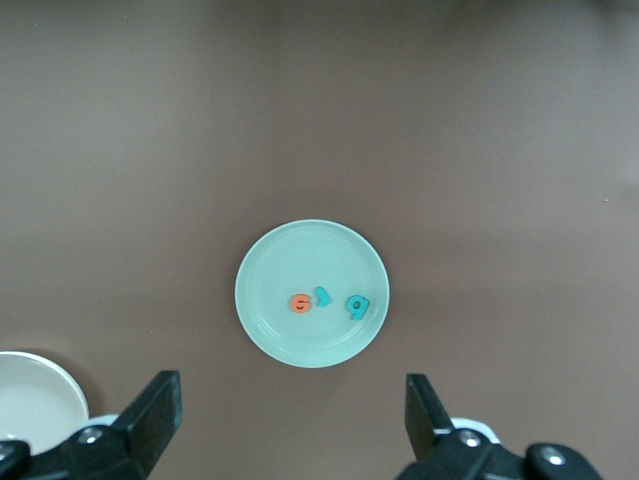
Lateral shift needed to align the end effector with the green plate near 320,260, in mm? right 12
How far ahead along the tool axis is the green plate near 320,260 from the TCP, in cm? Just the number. 35
